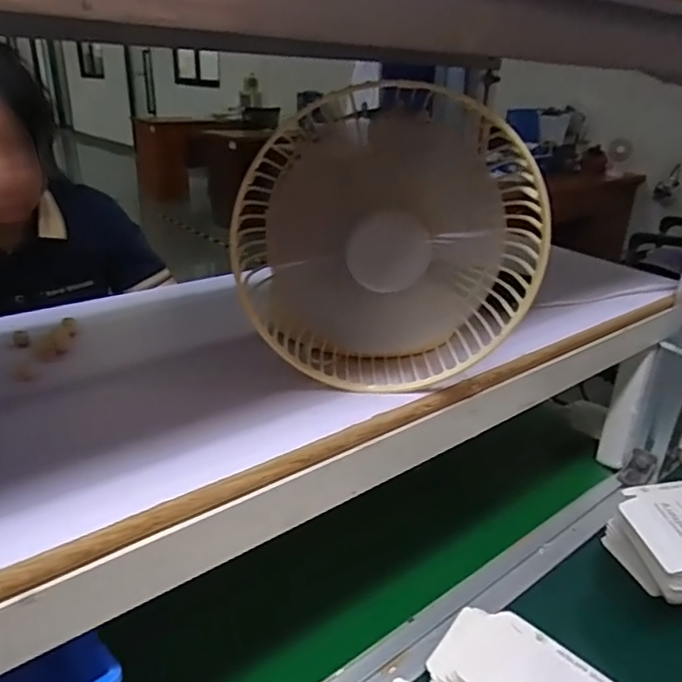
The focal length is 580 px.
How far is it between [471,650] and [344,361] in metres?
0.252

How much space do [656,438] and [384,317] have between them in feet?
1.465

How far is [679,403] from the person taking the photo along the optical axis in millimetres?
669

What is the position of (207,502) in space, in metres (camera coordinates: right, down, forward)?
(-0.072, 0.087, 0.313)

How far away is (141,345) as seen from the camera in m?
0.454

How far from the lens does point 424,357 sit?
43.5cm

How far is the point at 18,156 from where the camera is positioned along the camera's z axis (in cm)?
78.6

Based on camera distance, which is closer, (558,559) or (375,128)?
(375,128)

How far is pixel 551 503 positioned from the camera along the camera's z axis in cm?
75.8

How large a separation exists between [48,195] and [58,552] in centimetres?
77.6

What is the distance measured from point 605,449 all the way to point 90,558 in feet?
2.075

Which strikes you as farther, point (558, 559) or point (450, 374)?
point (558, 559)

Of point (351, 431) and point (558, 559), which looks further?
point (558, 559)

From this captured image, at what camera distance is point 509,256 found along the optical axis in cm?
39.4

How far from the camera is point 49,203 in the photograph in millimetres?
901

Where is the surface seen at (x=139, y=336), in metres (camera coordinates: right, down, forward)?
(-0.158, -0.004, 0.459)

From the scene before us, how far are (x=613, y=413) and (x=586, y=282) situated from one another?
16.3 centimetres

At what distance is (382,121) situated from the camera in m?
0.374

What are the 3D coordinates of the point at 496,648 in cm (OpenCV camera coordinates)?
(12.2, 24.2, 45.5)

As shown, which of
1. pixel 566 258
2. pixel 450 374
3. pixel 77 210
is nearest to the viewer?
pixel 450 374

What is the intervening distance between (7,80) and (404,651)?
32.02 inches

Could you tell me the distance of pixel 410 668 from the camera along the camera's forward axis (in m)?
0.459

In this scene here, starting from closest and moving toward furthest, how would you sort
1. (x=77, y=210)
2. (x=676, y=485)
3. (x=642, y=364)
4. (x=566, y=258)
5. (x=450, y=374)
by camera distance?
(x=450, y=374) < (x=676, y=485) < (x=642, y=364) < (x=566, y=258) < (x=77, y=210)
